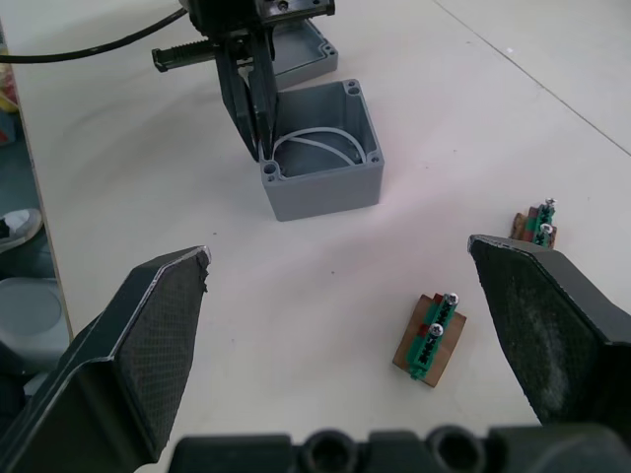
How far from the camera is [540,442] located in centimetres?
4.6

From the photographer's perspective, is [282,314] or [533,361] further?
[282,314]

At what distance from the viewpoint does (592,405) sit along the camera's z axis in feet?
0.204

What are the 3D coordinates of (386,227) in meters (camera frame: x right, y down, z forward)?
(0.046, -0.004, 0.247)

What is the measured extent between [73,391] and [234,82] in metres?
0.196

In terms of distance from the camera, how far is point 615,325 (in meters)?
0.060

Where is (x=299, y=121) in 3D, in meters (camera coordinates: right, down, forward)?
(-0.012, -0.080, 0.276)

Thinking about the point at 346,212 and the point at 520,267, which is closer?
the point at 520,267

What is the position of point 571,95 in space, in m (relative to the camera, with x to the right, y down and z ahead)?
(0.201, -0.109, 0.298)

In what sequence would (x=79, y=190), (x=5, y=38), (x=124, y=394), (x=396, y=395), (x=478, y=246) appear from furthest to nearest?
(x=5, y=38), (x=79, y=190), (x=396, y=395), (x=478, y=246), (x=124, y=394)

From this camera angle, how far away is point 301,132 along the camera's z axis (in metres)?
0.275

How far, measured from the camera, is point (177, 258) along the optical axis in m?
0.085

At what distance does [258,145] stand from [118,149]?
132 mm

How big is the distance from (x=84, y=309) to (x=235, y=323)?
95mm

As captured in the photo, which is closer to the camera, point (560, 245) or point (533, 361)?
point (533, 361)

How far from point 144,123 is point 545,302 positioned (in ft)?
1.016

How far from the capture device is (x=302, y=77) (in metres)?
0.319

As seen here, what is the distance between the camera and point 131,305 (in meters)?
0.068

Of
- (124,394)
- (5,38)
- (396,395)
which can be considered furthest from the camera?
(5,38)

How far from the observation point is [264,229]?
250 millimetres

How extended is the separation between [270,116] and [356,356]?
0.472 ft

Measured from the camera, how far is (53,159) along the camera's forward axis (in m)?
0.290

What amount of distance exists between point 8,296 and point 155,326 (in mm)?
406
